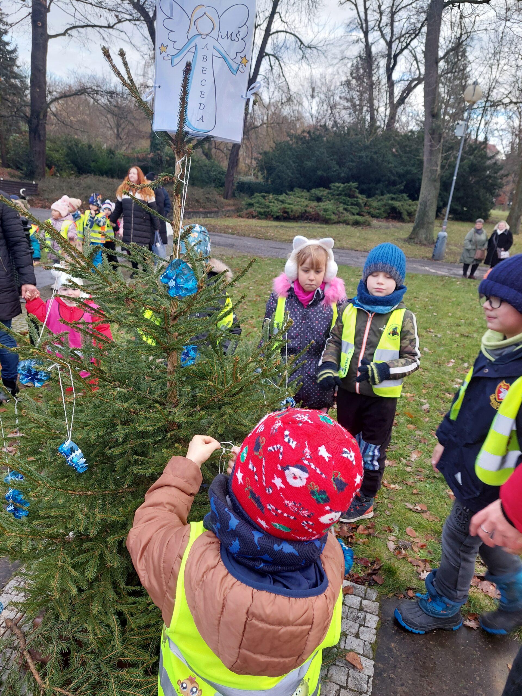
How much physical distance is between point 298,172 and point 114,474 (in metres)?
28.8

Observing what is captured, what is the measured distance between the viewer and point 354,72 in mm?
29781

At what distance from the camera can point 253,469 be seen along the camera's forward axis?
118cm

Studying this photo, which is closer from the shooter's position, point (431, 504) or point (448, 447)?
point (448, 447)

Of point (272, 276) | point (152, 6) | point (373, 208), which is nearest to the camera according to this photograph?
point (272, 276)

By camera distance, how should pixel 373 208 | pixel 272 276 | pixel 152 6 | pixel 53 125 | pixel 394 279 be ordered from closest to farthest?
1. pixel 394 279
2. pixel 272 276
3. pixel 152 6
4. pixel 373 208
5. pixel 53 125

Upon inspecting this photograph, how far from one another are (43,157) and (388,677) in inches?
1061

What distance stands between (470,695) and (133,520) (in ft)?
6.97

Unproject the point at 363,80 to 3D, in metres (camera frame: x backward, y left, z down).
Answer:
(-29.80, -6.92, -18.16)

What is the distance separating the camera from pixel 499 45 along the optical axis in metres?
18.0

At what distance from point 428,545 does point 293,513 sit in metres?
2.78

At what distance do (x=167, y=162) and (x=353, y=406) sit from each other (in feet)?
86.0

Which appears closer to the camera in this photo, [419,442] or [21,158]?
[419,442]

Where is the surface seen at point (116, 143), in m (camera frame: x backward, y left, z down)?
(-38.69, 12.69, -18.02)

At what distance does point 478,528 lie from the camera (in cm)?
179

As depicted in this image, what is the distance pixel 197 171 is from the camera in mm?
29031

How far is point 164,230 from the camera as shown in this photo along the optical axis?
9.48m

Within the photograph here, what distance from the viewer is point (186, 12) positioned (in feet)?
5.83

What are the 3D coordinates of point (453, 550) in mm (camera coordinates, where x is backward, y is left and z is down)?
(-2410, -1053, 1108)

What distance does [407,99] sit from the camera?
1200 inches

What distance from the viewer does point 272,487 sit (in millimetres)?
1125

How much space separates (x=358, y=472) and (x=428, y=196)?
62.8ft
